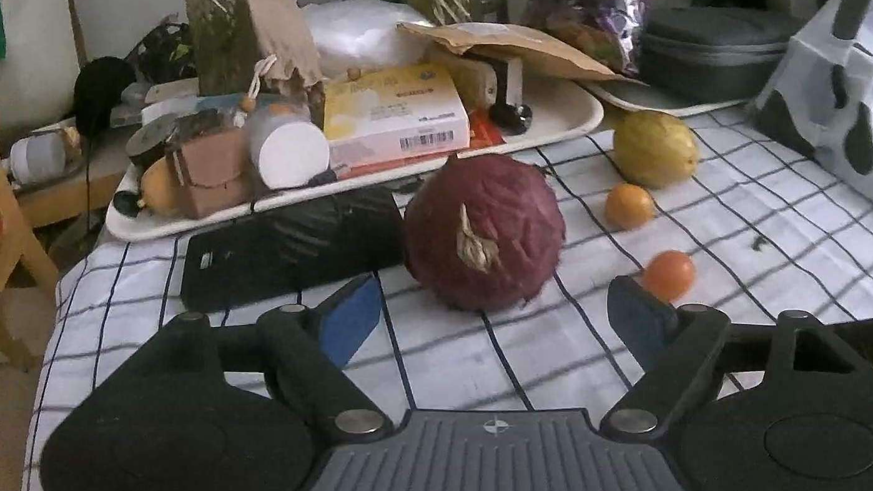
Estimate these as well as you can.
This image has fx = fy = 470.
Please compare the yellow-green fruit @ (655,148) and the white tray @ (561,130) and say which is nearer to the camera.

The yellow-green fruit, I think.

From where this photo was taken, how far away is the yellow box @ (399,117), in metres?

0.341 m.

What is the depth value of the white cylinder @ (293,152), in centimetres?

Close to 29.3 cm.

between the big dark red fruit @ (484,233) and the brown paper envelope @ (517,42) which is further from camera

The brown paper envelope, it's more distant.

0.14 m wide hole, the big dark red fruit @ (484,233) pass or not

yes

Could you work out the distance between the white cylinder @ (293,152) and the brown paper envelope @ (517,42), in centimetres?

Around 17.4 cm, point to point.

